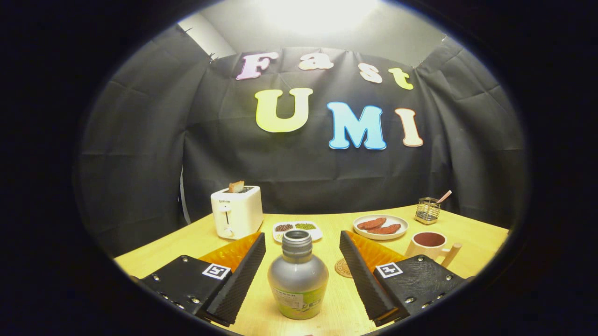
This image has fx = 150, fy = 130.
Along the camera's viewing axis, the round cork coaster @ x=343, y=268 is 25 centimeters out.
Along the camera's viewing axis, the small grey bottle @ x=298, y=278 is 12 centimeters out.
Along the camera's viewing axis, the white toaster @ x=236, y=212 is 37 centimeters out.
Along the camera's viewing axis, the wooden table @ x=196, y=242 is 32 centimeters out.
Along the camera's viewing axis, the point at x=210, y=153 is 70 centimeters out.
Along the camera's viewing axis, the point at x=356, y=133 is 71 centimeters out.
